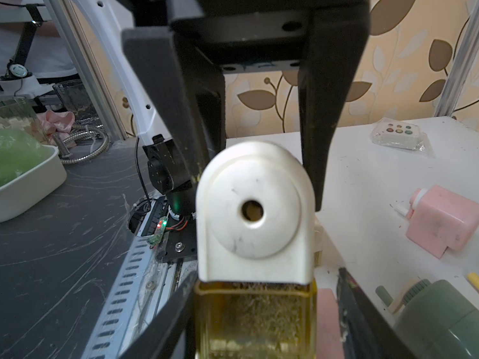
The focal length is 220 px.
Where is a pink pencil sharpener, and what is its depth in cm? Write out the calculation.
Pixel: (443, 216)
Endpoints: (426, 250), (454, 193)
Size in the image = √((454 − 426)² + (250 − 193)²) = 64 px
Physical size ≈ 8.6 cm
Depth = focal length × physical size / size in the image = 220 × 8.6 / 64 = 29.6 cm
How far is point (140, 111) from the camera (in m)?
0.283
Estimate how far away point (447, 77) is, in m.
0.681
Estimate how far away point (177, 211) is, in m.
0.362
